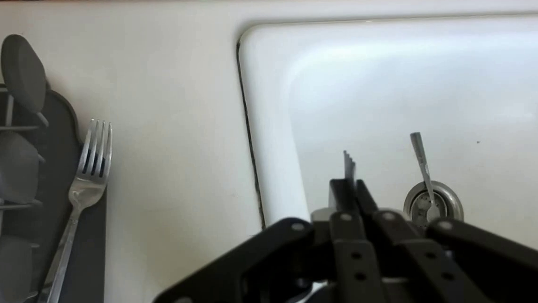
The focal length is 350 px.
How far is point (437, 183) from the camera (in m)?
0.596
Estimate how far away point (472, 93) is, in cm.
55.9
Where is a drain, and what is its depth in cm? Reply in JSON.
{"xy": [417, 203], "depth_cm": 58.1}
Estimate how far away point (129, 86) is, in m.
0.339
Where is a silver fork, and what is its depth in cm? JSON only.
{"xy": [87, 189], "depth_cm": 29.1}
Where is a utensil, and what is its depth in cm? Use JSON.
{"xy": [24, 76], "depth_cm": 20.7}
